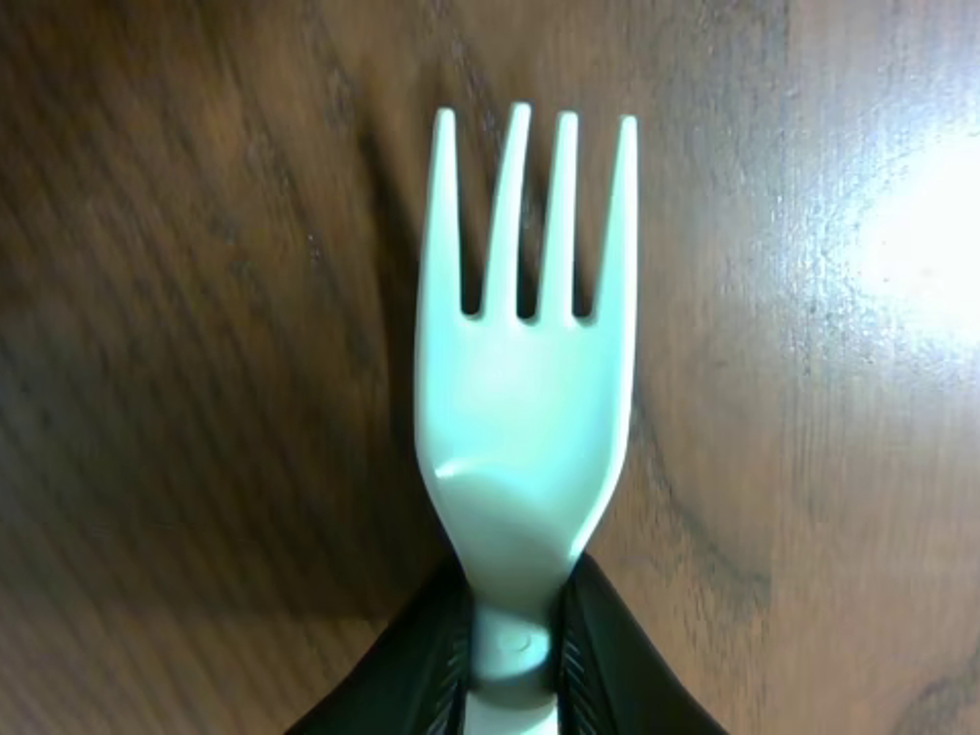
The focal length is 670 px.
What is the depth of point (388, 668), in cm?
6.7
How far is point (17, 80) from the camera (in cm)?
6.9
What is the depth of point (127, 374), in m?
0.083
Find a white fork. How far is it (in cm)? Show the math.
Location: (521, 380)
Edges: (415, 414), (627, 424)
Size in the image = √((627 − 415)² + (424 − 414)²) = 212 px
True size ≈ 2.5 cm
Distance = focal length × true size ÷ size in the image = 670 × 2.5 ÷ 212 = 7.9 cm
